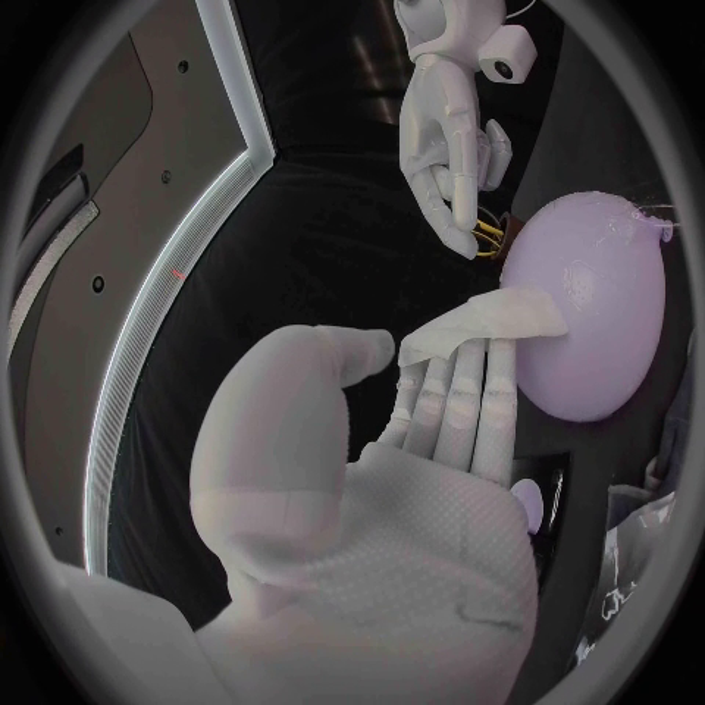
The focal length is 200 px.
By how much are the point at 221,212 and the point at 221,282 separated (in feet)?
1.59

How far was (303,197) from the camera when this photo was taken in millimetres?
950

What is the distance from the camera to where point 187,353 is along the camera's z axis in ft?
2.71

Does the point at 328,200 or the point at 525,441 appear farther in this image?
the point at 328,200

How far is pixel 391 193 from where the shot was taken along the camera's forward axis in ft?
2.77

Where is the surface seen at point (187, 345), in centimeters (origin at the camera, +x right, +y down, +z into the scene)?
(-89.5, -3.2, 83.6)

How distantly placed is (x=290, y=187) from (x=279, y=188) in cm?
8.2

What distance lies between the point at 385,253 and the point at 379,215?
186mm

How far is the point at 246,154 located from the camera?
96.4 cm

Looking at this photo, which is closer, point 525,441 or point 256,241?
point 525,441

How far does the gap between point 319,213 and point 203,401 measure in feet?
2.99

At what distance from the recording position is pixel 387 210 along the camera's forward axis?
2.701 ft

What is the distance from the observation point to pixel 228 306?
85.9cm

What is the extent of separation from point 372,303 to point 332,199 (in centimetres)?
54.5

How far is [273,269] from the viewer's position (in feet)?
2.81

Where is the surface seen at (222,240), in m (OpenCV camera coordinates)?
(-0.839, -0.574, 1.015)

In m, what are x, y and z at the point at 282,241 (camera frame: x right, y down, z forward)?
(-0.360, -0.447, 0.893)

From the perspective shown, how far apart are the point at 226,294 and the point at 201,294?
0.721 ft

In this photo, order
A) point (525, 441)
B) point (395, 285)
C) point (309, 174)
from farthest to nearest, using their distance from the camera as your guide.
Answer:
point (309, 174) > point (395, 285) > point (525, 441)

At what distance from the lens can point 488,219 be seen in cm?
34.1

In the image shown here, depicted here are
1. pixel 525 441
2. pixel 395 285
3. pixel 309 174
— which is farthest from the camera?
pixel 309 174

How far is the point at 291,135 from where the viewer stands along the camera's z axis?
3.137 ft
